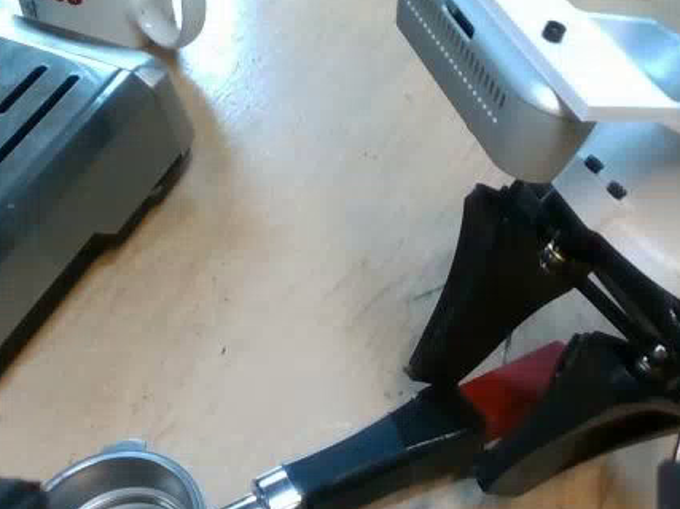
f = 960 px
Distance from camera to point 446,315: does it exceed 0.66 m? True or false?
Answer:
False
Checking: how far is point 491,428 from my camera right now? Measure in m.
Answer:
0.335
Is point 504,368 further away from the camera than point 64,479? True or false?
Answer:
True
